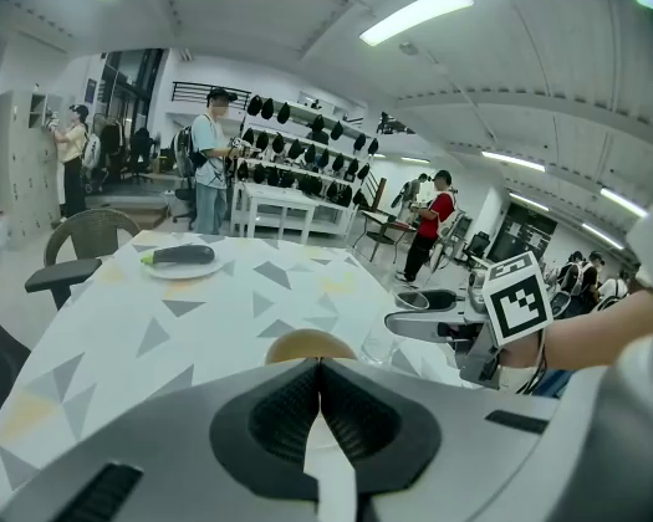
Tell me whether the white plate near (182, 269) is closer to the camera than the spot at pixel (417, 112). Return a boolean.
True
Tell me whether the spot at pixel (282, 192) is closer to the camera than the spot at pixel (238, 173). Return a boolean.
True
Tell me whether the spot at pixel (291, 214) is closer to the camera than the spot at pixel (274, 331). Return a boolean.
False
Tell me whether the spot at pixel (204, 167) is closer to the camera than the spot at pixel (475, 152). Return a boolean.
True
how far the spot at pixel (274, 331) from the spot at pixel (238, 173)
2.40 meters
